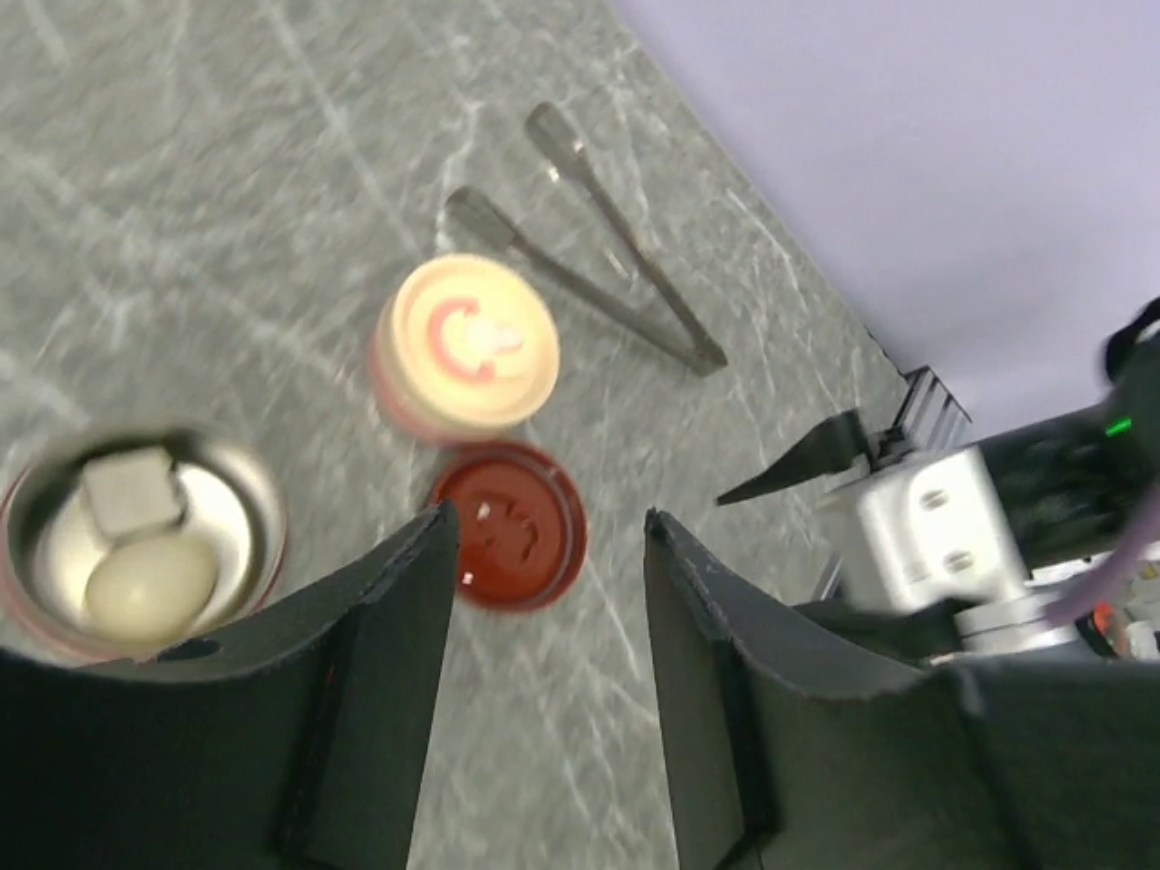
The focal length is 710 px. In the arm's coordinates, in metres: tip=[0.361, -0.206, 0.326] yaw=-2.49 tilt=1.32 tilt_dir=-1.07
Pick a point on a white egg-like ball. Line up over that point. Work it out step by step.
White egg-like ball: at (149, 589)
Where the gripper would land: (289, 652)
Gap right in the image ≈ -0.074 m
Gap up in the image ≈ 0.018 m
Image right, in the arm's axes = (cos(yaw), sin(yaw)) = (cos(-2.49), sin(-2.49)) = (-0.795, -0.606)
Image up, in the arm's axes = (-sin(yaw), cos(yaw)) = (0.606, -0.795)
Move = gap right · image right + gap up · image up = -0.074 · (-0.795, -0.606) + 0.018 · (0.606, -0.795) = (0.070, 0.031) m
New position = tip + move = (0.361, -0.206) + (0.070, 0.031) = (0.431, -0.175) m
Length of the move = √(0.070² + 0.031²) = 0.077 m
Lined up to begin with (within 0.02 m)? 0.077 ≥ 0.02, so no
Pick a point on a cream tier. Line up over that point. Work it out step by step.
Cream tier: at (410, 390)
Where the gripper would land: (289, 652)
Gap right in the image ≈ 0.035 m
Gap up in the image ≈ 0.147 m
Image right, in the arm's axes = (cos(yaw), sin(yaw)) = (cos(-2.49), sin(-2.49)) = (-0.795, -0.606)
Image up, in the arm's axes = (-sin(yaw), cos(yaw)) = (0.606, -0.795)
Move = gap right · image right + gap up · image up = 0.035 · (-0.795, -0.606) + 0.147 · (0.606, -0.795) = (0.061, -0.138) m
New position = tip + move = (0.361, -0.206) + (0.061, -0.138) = (0.422, -0.344) m
Length of the move = √(0.061² + (-0.138)²) = 0.151 m
Lined up to begin with (within 0.02 m)? 0.151 ≥ 0.02, so no
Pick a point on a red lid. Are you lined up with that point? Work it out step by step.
Red lid: at (526, 544)
Where the gripper would land: (289, 652)
Gap right in the image ≈ 0.142 m
Gap up in the image ≈ 0.080 m
Image right, in the arm's axes = (cos(yaw), sin(yaw)) = (cos(-2.49), sin(-2.49)) = (-0.795, -0.606)
Image up, in the arm's axes = (-sin(yaw), cos(yaw)) = (0.606, -0.795)
Move = gap right · image right + gap up · image up = 0.142 · (-0.795, -0.606) + 0.080 · (0.606, -0.795) = (-0.064, -0.150) m
New position = tip + move = (0.361, -0.206) + (-0.064, -0.150) = (0.297, -0.356) m
Length of the move = √((-0.064)² + (-0.150)²) = 0.163 m
Lined up (within 0.02 m)? 0.163 ≥ 0.02, so no
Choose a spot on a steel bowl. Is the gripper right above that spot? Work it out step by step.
Steel bowl: at (37, 524)
Where the gripper would land: (289, 652)
Gap right in the image ≈ -0.126 m
Gap up in the image ≈ 0.046 m
Image right, in the arm's axes = (cos(yaw), sin(yaw)) = (cos(-2.49), sin(-2.49)) = (-0.795, -0.606)
Image up, in the arm's axes = (-sin(yaw), cos(yaw)) = (0.606, -0.795)
Move = gap right · image right + gap up · image up = -0.126 · (-0.795, -0.606) + 0.046 · (0.606, -0.795) = (0.128, 0.040) m
New position = tip + move = (0.361, -0.206) + (0.128, 0.040) = (0.489, -0.166) m
Length of the move = √(0.128² + 0.040²) = 0.134 m
Lined up (within 0.02 m)? 0.134 ≥ 0.02, so no
